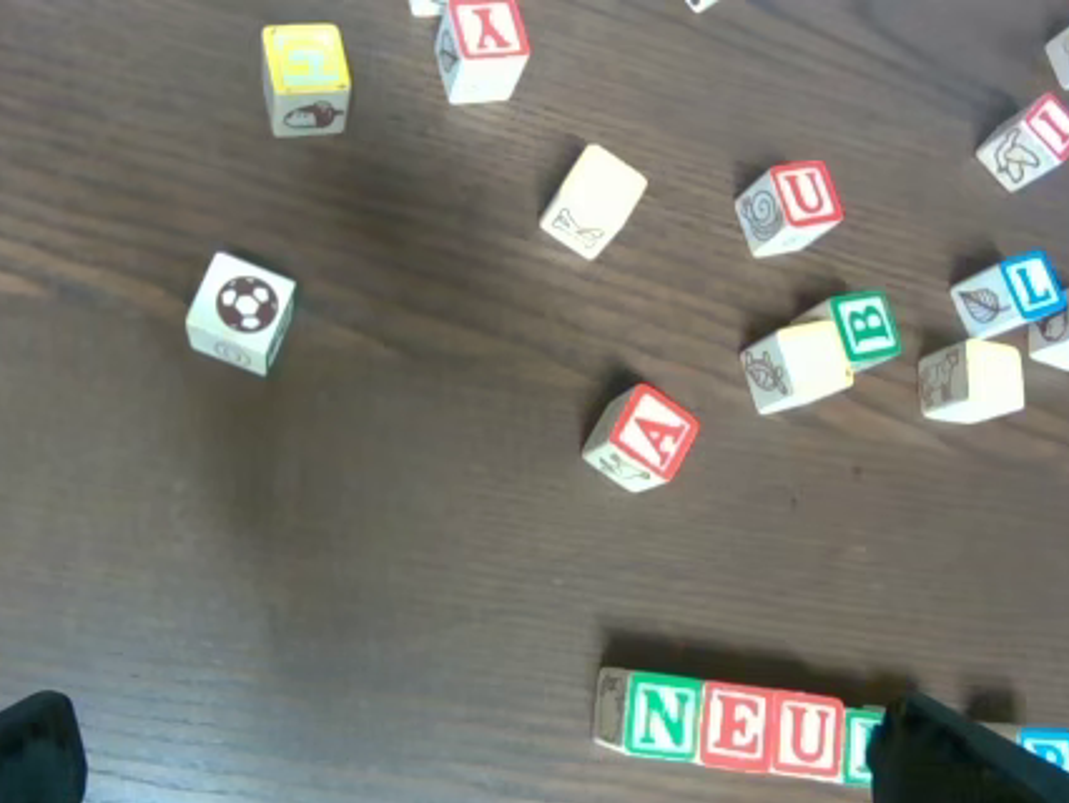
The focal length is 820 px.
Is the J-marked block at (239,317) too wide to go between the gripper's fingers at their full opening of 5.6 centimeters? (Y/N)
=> N
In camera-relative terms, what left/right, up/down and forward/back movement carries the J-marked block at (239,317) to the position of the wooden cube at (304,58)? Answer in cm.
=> 1.7 centimeters right, then 10.5 centimeters up, then 2.7 centimeters forward
